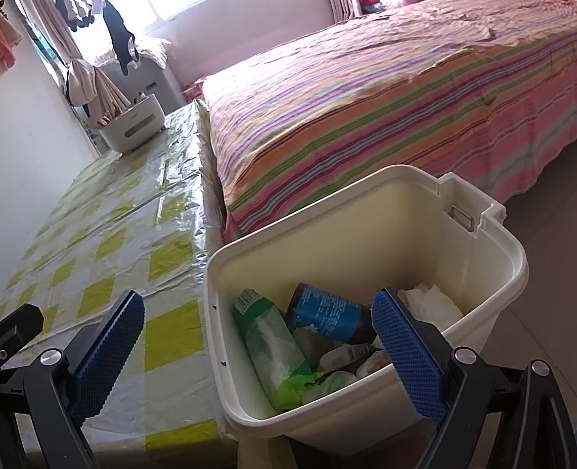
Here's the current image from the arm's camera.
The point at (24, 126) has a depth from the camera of 91 cm.
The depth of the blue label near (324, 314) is 27 cm.
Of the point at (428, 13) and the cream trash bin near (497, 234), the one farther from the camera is the point at (428, 13).
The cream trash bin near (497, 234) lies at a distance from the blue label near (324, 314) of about 16 cm.
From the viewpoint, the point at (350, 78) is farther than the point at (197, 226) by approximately 17 cm.
